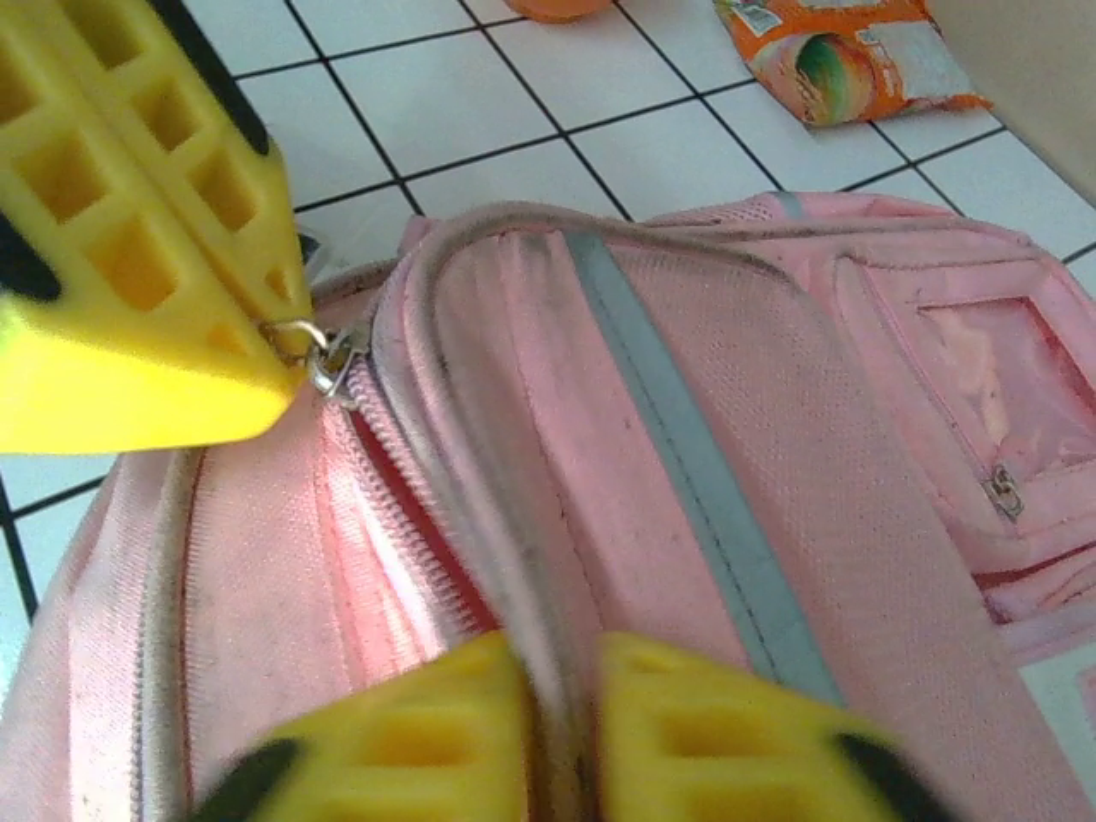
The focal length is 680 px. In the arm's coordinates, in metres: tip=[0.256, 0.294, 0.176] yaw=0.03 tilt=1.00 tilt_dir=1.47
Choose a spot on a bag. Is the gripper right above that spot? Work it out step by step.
Bag: pixel (716, 432)
Where the gripper would land: (562, 667)
Error right in the picture: about 0.037 m
Error up in the picture: about 0.050 m
Picture right, in the arm's axes = (cos(yaw), sin(yaw)) = (cos(0.03), sin(0.03)) = (1.000, 0.030)
Picture up, in the arm's axes = (-sin(yaw), cos(yaw)) = (-0.030, 1.000)
Move = error right * picture right + error up * picture up = 0.037 * (1.000, 0.030) + 0.050 * (-0.030, 1.000) = (0.035, 0.051) m
New position = tip + move = (0.256, 0.294) + (0.035, 0.051) = (0.291, 0.345) m
Distance to move = sqrt(0.035^2 + 0.051^2) = 0.062 m
Lined up (within 0.02 m)? 0.062 >= 0.02, so no
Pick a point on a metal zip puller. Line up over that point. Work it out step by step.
Metal zip puller: pixel (1002, 488)
Where the gripper would land: (562, 667)
Error right in the picture: about 0.154 m
Error up in the picture: about 0.067 m
Picture right, in the arm's axes = (cos(yaw), sin(yaw)) = (cos(0.03), sin(0.03)) = (1.000, 0.030)
Picture up, in the arm's axes = (-sin(yaw), cos(yaw)) = (-0.030, 1.000)
Move = error right * picture right + error up * picture up = 0.154 * (1.000, 0.030) + 0.067 * (-0.030, 1.000) = (0.152, 0.072) m
New position = tip + move = (0.256, 0.294) + (0.152, 0.072) = (0.408, 0.366) m
Distance to move = sqrt(0.152^2 + 0.072^2) = 0.168 m
Lined up before the move (within 0.02 m)? 0.168 >= 0.02, so no
